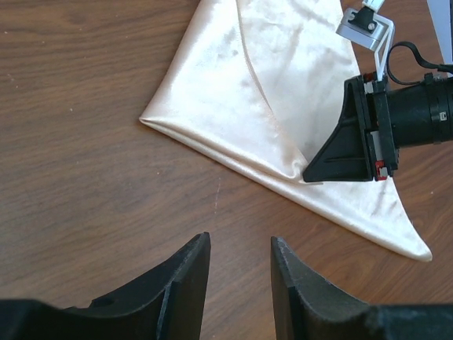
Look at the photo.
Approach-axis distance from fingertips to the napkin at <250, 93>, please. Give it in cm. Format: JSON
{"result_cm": 24.6}
